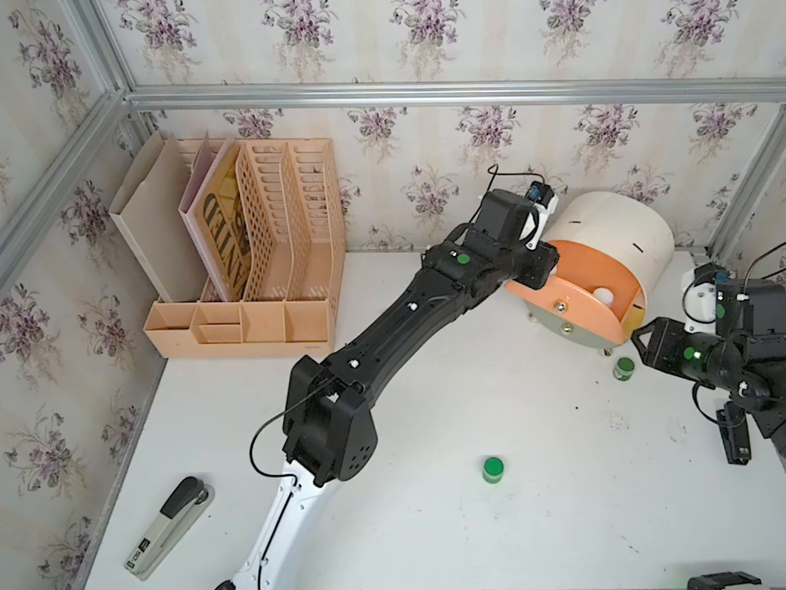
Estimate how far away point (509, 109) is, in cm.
103.3
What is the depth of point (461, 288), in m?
0.642
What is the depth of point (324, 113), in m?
1.035
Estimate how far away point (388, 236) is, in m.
1.242
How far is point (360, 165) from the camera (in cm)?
110.6
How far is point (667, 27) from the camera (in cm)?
91.6
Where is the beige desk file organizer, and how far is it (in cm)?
(273, 239), 121.7 cm
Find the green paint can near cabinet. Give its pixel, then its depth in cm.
(622, 371), 100.2 cm
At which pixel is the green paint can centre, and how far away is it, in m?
(494, 466), 0.881 m
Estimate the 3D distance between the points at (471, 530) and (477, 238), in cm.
46.0
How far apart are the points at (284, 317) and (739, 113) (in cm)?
93.9
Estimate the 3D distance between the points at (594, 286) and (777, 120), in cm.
51.2
